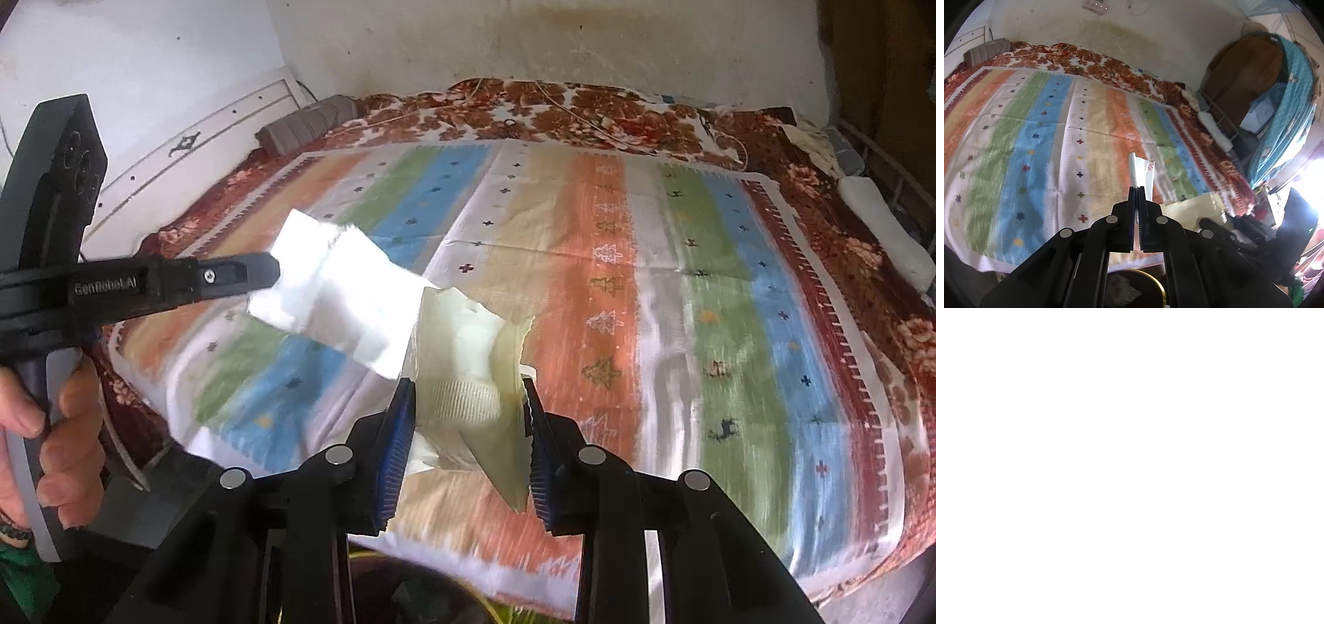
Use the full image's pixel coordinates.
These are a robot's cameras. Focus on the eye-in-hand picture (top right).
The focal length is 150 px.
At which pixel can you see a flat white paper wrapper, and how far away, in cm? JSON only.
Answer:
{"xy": [1141, 172], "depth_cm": 13.7}

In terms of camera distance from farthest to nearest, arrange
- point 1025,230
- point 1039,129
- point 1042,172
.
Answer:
point 1039,129 → point 1042,172 → point 1025,230

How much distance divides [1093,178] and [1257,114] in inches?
39.63

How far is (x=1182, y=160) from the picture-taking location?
0.62m

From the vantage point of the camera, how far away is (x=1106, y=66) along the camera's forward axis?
0.88 meters

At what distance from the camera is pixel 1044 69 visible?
0.58m

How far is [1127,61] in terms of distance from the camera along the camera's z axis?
39.17 inches

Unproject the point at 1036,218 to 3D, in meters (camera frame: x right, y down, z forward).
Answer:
(-0.203, 0.127, 0.226)

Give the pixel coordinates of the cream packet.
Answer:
(1191, 203)

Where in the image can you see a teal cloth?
(1288, 114)

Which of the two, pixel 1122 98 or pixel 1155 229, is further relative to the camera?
pixel 1122 98

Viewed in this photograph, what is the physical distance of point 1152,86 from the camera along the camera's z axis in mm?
1017

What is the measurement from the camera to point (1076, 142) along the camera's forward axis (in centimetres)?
40.7

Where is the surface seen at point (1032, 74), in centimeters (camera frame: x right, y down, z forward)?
(-53.0, -42.1, 50.8)

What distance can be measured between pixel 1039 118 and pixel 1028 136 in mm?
90

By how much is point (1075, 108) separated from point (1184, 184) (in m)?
0.51

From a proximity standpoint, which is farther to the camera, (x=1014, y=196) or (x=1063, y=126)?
(x=1063, y=126)

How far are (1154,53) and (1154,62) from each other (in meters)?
0.09

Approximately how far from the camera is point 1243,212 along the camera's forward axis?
581mm

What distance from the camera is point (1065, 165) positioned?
34.3cm
